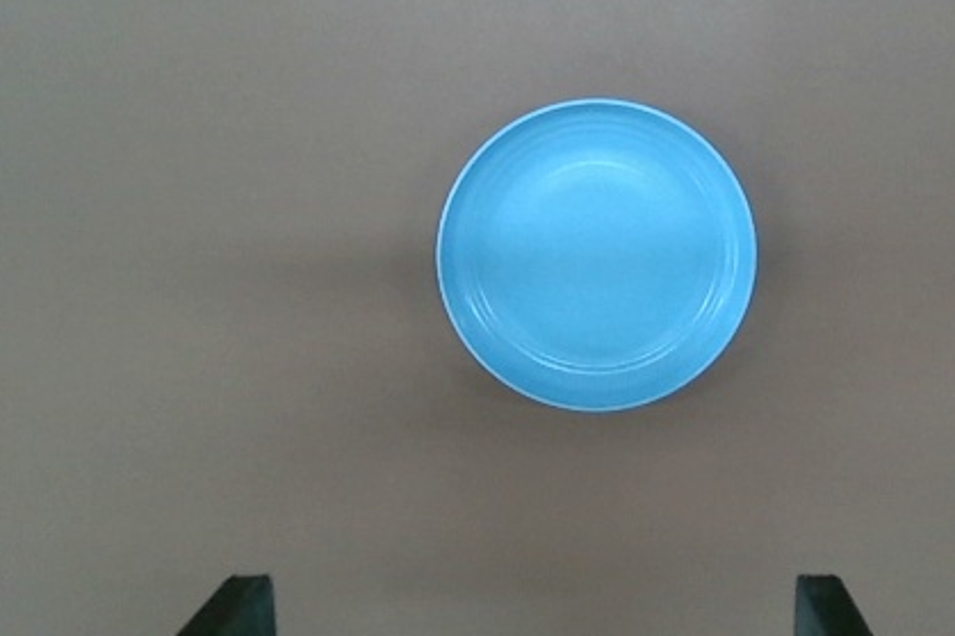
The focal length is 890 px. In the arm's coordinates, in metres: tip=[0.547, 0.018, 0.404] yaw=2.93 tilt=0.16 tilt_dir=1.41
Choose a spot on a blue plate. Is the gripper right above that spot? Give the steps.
Blue plate: pixel (598, 249)
Where the gripper would land: (570, 204)
Error right in the picture ≈ 0.016 m
Error up in the picture ≈ -0.029 m
Picture right, in the arm's axes = (cos(yaw), sin(yaw)) = (cos(2.93), sin(2.93)) = (-0.978, 0.210)
Picture up, in the arm's axes = (-sin(yaw), cos(yaw)) = (-0.210, -0.978)
Move = error right × picture right + error up × picture up = 0.016 × (-0.978, 0.210) + (-0.029) × (-0.210, -0.978) = (-0.010, 0.032) m
New position = tip + move = (0.547, 0.018) + (-0.010, 0.032) = (0.537, 0.050) m
Length of the move = √((-0.010)² + 0.032²) = 0.034 m
Lined up (within 0.02 m)? 0.034 ≥ 0.02, so no
